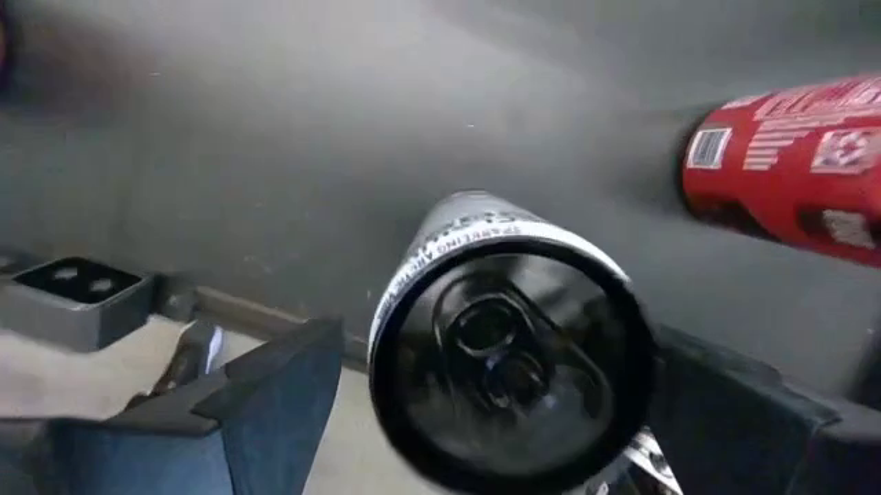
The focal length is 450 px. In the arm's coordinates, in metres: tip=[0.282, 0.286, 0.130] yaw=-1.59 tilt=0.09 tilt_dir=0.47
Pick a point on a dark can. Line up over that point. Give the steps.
Dark can: at (510, 343)
Spot straight below the gripper: (486, 324)
Gap right in the picture ≈ 0.003 m
Gap up in the picture ≈ 0.008 m, after correcting for the viewing angle (in raw pixels, the point is below the landing spot)
Picture right, in the arm's axes = (cos(yaw), sin(yaw)) = (cos(-1.59), sin(-1.59)) = (-0.019, -1.000)
Picture up, in the arm's axes = (-sin(yaw), cos(yaw)) = (1.000, -0.019)
Move = gap right * picture right + gap up * picture up = 0.003 * (-0.019, -1.000) + 0.008 * (1.000, -0.019) = (0.008, -0.003) m
Target = tip + move = (0.282, 0.286) + (0.008, -0.003) = (0.290, 0.283) m
Length of the move = sqrt(0.008^2 + (-0.003)^2) = 0.009 m
Lined up already (within 0.02 m)? 0.009 < 0.02, so yes
